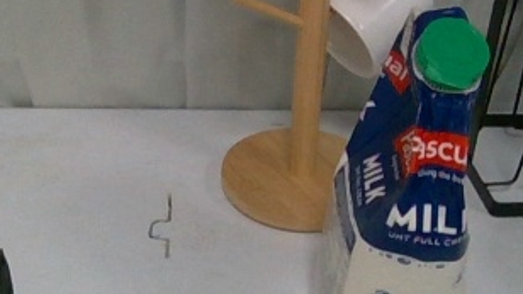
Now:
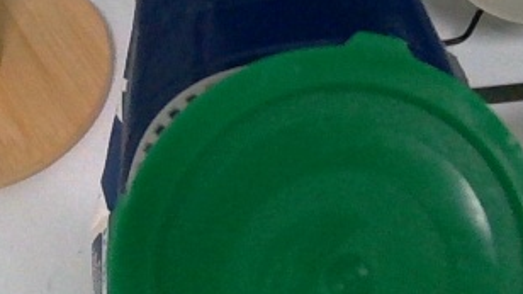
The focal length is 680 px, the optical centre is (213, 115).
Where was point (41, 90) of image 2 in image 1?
hidden
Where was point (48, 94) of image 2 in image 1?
hidden
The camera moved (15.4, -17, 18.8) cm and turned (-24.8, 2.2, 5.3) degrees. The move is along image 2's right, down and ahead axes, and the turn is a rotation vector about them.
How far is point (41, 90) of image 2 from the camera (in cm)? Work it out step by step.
Match in image 1: hidden, so can't triangulate
Depth by eye ≈ 31.0 cm
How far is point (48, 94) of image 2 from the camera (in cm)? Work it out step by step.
Match in image 1: hidden, so can't triangulate
Depth by eye ≈ 30.9 cm
